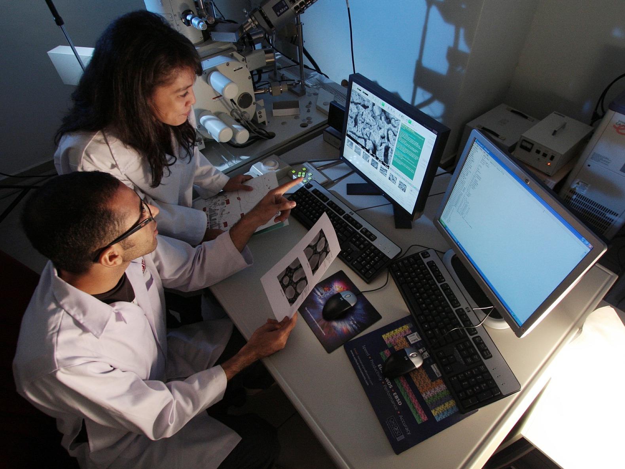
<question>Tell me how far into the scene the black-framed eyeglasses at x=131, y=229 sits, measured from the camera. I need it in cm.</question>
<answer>86.8</answer>
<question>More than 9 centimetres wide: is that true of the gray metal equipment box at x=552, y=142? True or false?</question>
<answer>true</answer>
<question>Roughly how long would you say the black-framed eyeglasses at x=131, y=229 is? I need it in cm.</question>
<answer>15.5</answer>
